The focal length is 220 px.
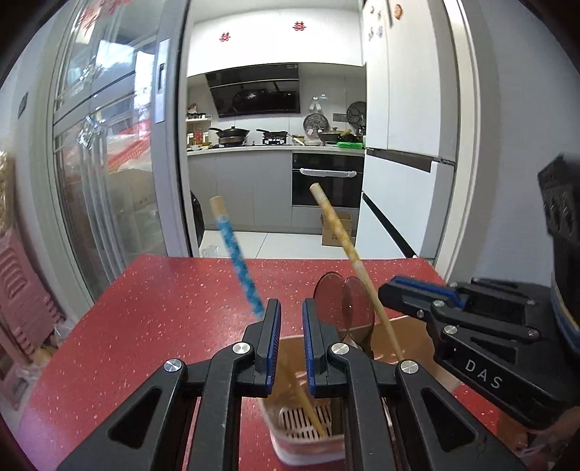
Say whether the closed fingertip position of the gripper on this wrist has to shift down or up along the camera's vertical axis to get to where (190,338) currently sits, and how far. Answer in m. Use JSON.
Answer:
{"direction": "down", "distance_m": 0.104}

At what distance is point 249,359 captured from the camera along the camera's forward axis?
76 millimetres

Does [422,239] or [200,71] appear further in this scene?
[200,71]

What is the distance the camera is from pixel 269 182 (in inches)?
73.53

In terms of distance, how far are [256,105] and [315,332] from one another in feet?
8.078

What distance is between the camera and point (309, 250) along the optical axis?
1.776 metres

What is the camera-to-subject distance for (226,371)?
66 mm

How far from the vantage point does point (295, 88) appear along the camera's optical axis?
181.0 centimetres

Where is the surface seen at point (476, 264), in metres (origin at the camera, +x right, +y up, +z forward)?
(0.427, -0.040, 0.391)

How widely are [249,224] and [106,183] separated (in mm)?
1581

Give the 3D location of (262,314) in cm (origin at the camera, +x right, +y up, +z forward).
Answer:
(-1.8, -4.0, 13.1)

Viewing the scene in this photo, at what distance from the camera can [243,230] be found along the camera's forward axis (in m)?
2.102

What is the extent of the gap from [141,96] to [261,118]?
1969 millimetres

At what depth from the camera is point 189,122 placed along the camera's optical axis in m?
1.964

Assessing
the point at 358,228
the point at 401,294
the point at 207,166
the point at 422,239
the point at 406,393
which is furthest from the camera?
the point at 207,166

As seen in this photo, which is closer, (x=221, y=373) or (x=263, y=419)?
(x=221, y=373)

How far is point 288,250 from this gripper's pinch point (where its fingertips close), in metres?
1.647

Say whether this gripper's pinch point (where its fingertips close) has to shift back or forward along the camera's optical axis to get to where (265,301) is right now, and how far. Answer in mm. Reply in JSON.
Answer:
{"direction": "forward", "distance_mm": 253}

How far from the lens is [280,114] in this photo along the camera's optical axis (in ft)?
6.688

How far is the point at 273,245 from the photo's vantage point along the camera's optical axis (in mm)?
1862

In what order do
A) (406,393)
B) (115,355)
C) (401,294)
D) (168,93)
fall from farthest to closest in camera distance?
(168,93)
(115,355)
(401,294)
(406,393)

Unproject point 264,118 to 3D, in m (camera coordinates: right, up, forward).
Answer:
(-0.294, 1.360, 2.063)

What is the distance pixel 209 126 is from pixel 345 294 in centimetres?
257.7

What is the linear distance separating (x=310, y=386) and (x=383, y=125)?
1.077 m

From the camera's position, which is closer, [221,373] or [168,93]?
[221,373]

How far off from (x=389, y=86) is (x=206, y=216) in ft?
6.211

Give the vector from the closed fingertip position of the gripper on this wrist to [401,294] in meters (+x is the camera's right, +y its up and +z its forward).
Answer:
(0.071, 0.004, 0.001)
